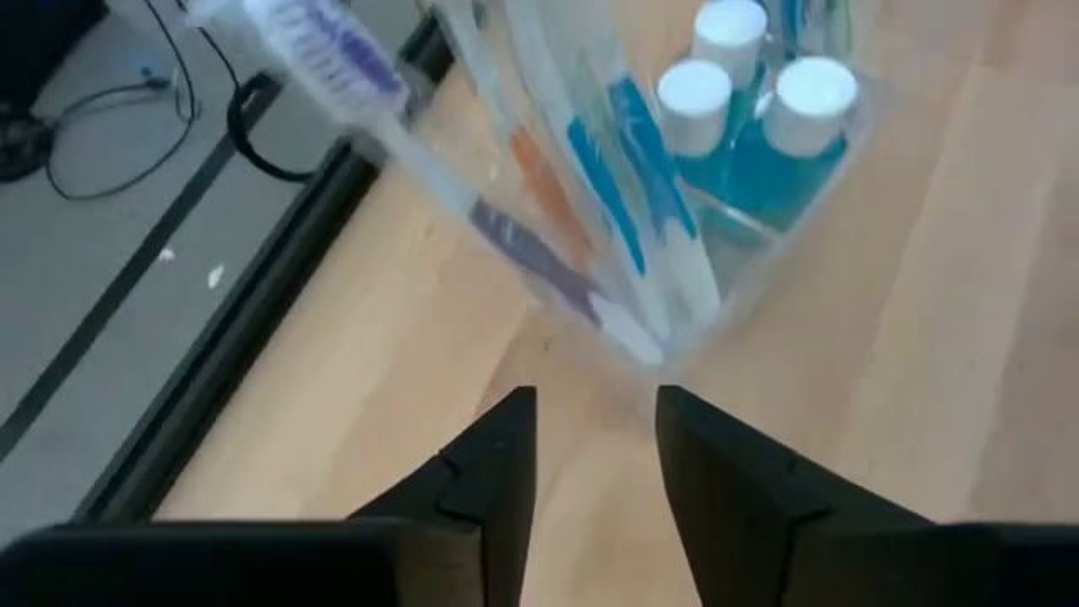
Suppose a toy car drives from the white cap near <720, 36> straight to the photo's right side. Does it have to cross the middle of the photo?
No.
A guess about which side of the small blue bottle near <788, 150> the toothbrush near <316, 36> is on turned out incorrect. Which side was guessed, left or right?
Right.
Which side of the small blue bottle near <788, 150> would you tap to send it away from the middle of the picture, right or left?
Left.
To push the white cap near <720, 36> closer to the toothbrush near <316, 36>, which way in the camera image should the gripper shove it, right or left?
Left.
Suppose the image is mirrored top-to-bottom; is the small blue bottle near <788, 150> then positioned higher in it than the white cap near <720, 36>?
Yes.
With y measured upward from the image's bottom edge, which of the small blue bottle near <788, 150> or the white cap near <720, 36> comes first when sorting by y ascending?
The small blue bottle.
